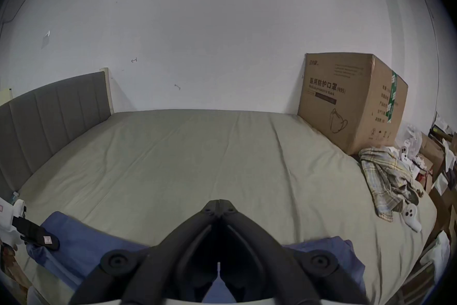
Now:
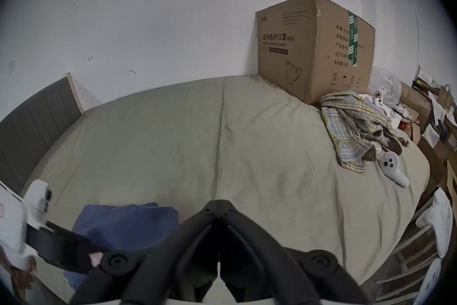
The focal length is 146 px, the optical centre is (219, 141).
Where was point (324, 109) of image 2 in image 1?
[363, 162]
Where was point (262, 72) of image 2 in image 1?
[303, 114]
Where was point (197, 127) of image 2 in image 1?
[262, 168]
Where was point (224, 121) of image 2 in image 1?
[287, 165]
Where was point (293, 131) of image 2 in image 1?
[344, 183]
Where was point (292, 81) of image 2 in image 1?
[336, 131]
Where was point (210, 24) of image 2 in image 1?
[263, 57]
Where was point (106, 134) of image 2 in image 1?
[150, 150]
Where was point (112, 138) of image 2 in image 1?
[159, 158]
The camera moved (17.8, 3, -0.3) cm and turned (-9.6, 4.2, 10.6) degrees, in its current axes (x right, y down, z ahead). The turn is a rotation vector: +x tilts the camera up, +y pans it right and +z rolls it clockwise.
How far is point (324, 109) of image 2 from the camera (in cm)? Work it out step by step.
In image 1: (363, 162)
Lens distortion: too large to triangulate
Depth: about 47.0 cm
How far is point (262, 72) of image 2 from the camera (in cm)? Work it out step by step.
In image 1: (303, 114)
Lens distortion: too large to triangulate
Depth: about 95.4 cm
